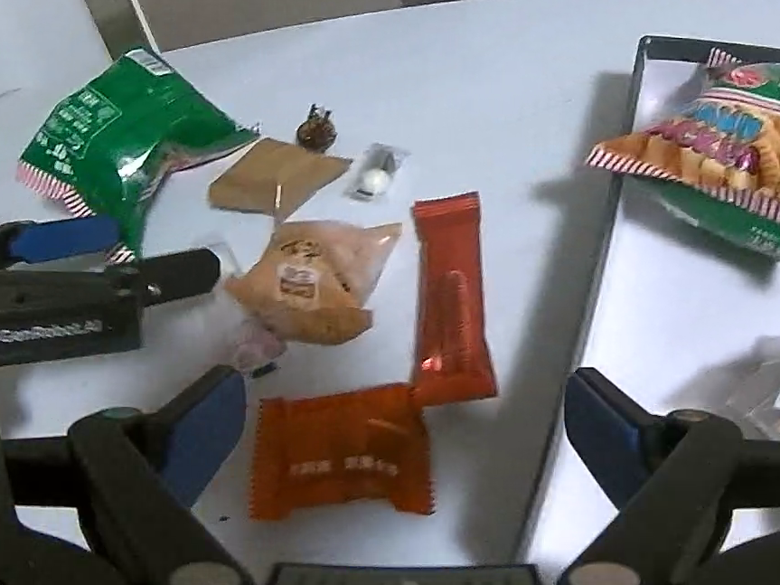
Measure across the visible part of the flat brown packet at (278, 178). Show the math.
Actual span ~ 4.1 cm
Edge pixels: (269, 216), (287, 142)
Span in pixels = sqrt((287 - 269)**2 + (216 - 142)**2) = 76 px
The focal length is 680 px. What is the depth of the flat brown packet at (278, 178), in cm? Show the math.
Distance = focal length * actual span / span in pixels = 680 * 4.1 / 76 = 36.7 cm
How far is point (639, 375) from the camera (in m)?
0.249
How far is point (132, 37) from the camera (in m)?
0.663
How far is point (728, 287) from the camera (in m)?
0.268
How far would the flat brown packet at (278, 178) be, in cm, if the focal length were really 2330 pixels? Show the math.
Distance = focal length * actual span / span in pixels = 2330 * 4.1 / 76 = 125.7 cm
